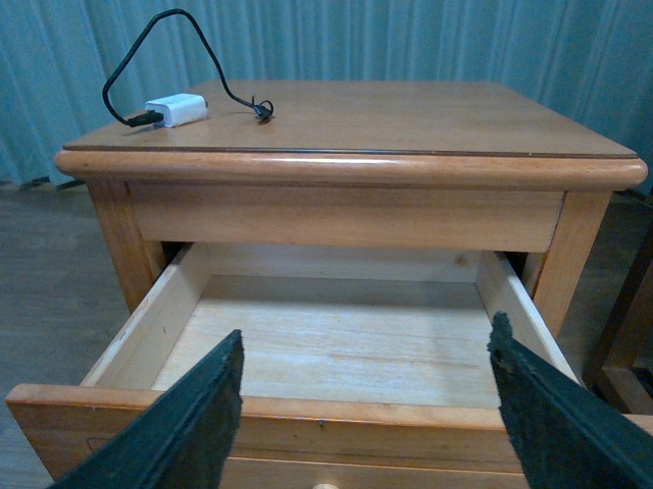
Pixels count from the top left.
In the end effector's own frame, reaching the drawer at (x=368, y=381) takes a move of 30 mm right, 227 mm down and 190 mm forward.
